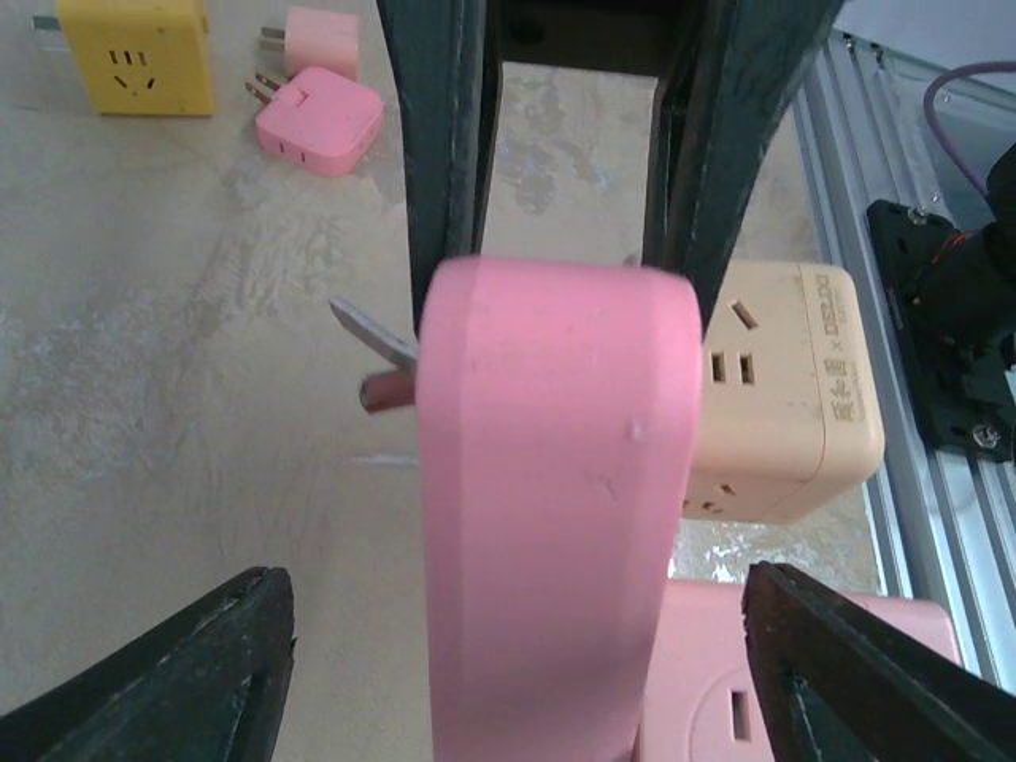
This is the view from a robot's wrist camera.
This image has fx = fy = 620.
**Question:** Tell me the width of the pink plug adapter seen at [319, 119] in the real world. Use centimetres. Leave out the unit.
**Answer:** 8.1

